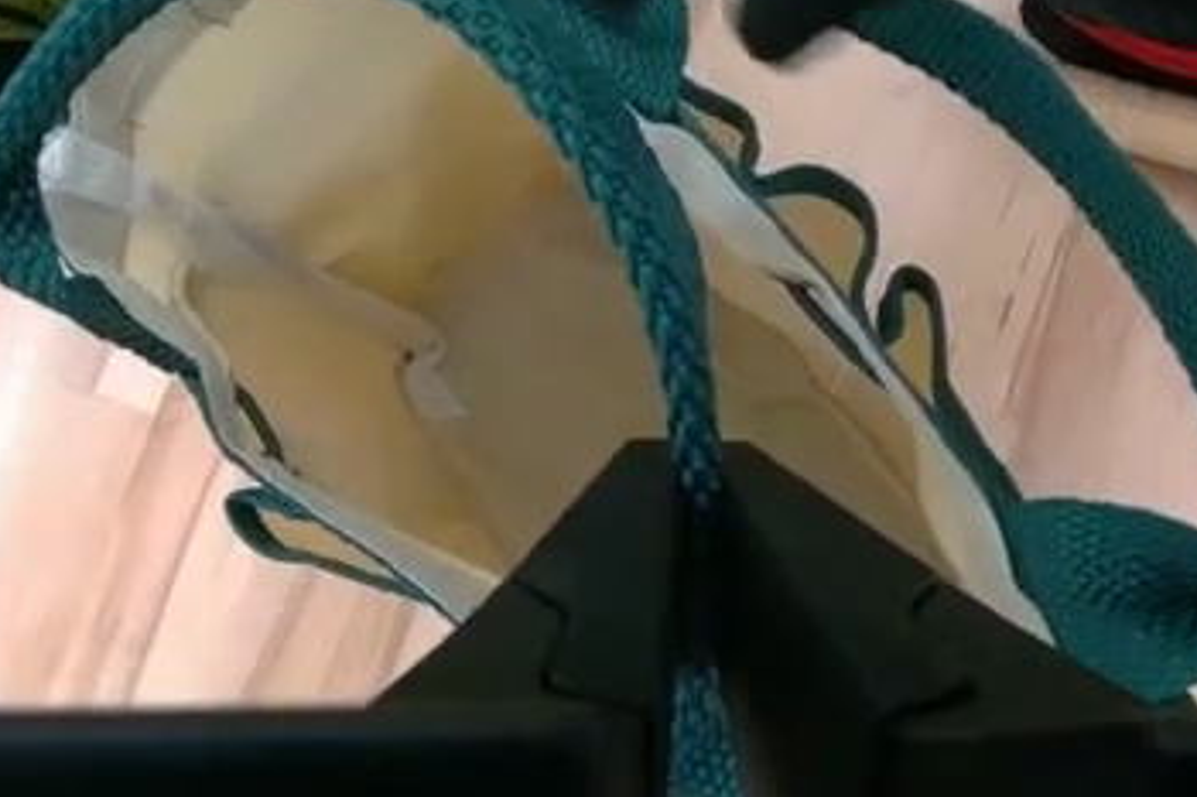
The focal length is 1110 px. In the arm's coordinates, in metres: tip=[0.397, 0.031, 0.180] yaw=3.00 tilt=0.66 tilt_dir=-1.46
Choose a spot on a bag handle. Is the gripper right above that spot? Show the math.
Bag handle: pixel (637, 196)
Spot straight below the gripper: (775, 580)
Gap right in the picture ~ -0.002 m
Gap up in the picture ~ 0.024 m
Picture right, in the arm's axes = (cos(yaw), sin(yaw)) = (cos(3.00), sin(3.00)) = (-0.990, 0.141)
Picture up, in the arm's axes = (-sin(yaw), cos(yaw)) = (-0.141, -0.990)
Move = gap right * picture right + gap up * picture up = -0.002 * (-0.990, 0.141) + 0.024 * (-0.141, -0.990) = (-0.001, -0.024) m
Goal = tip + move = (0.397, 0.031) + (-0.001, -0.024) = (0.396, 0.007) m
Distance to move = sqrt((-0.001)**2 + (-0.024)**2) = 0.024 m
Lined up (within 0.02 m)? 0.024 >= 0.02, so no
